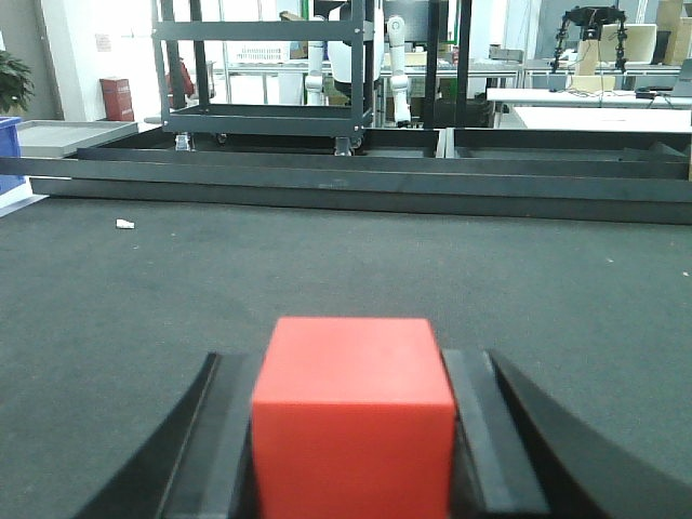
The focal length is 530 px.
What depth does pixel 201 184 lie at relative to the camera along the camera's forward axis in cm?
106.4

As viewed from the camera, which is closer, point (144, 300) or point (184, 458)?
point (184, 458)

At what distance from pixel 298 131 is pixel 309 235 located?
85.0 centimetres

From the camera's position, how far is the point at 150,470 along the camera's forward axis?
0.078m

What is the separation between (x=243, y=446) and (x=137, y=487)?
17mm

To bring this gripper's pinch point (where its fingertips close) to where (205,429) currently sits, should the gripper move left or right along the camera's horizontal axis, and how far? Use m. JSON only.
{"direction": "left", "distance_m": 0.023}

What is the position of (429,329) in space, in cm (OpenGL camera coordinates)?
(1.8, -1.9, -11.5)

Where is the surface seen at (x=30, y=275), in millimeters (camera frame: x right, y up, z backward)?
(-456, -48, -782)

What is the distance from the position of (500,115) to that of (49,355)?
2.386m

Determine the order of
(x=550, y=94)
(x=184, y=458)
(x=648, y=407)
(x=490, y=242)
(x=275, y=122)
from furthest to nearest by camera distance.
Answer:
(x=550, y=94)
(x=275, y=122)
(x=490, y=242)
(x=648, y=407)
(x=184, y=458)

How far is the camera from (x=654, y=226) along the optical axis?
91.4 cm

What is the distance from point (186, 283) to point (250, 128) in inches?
41.33

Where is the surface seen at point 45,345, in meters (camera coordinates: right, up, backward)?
(-0.337, -0.116, -0.607)

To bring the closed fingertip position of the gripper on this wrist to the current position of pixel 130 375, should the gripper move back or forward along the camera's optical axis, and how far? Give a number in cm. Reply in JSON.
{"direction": "forward", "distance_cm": 43.3}

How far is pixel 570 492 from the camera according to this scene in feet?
0.234

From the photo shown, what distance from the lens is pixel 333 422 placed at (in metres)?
0.087

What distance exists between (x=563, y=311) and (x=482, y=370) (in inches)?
24.00

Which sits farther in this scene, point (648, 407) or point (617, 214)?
point (617, 214)

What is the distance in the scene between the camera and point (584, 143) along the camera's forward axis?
1.712m

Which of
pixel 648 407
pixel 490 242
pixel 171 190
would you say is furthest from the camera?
pixel 171 190

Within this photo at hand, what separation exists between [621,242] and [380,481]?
0.878 m

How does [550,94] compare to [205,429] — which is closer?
[205,429]

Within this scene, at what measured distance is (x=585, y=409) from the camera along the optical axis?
49.5 cm

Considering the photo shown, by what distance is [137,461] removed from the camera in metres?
0.080

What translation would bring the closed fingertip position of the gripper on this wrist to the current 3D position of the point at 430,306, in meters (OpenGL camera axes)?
(0.108, -0.052, -0.560)

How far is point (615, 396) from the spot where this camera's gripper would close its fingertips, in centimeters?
48.2

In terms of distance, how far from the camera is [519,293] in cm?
70.7
